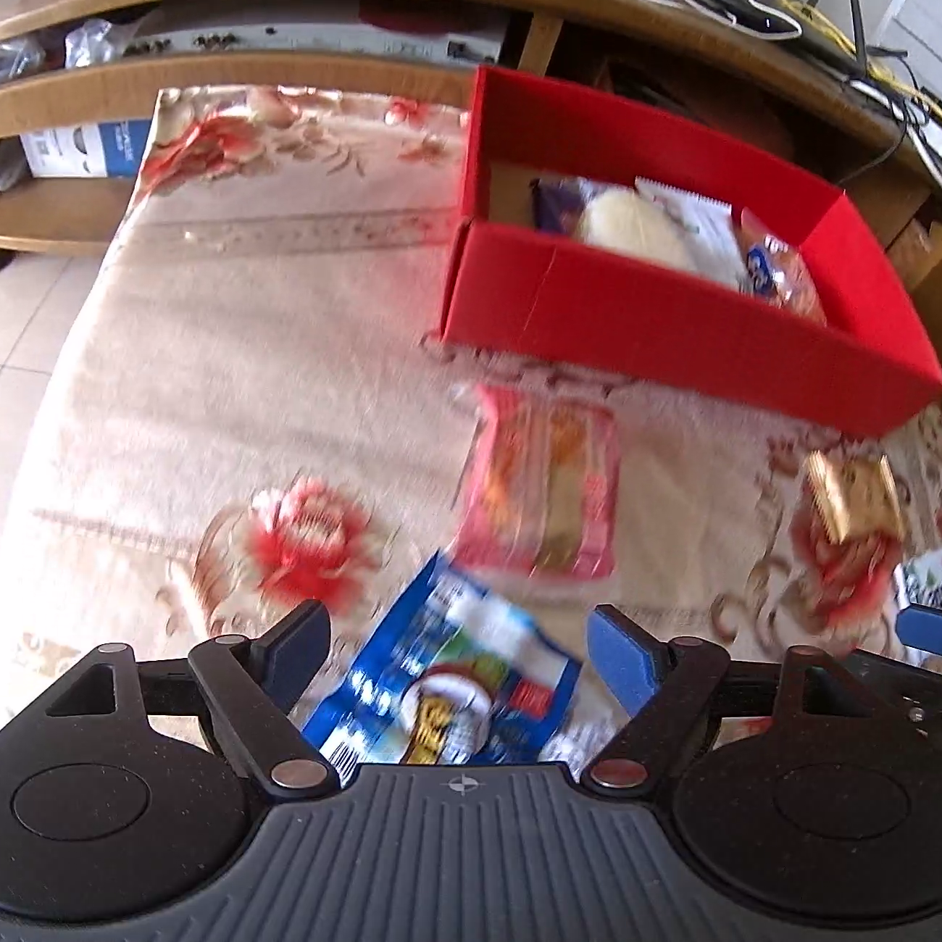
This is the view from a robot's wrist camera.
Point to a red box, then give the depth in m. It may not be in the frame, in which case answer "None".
(681, 326), 0.21m

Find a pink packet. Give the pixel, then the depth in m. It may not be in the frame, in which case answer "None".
(543, 477), 0.19m

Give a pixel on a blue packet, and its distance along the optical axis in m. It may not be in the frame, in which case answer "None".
(456, 688), 0.16m

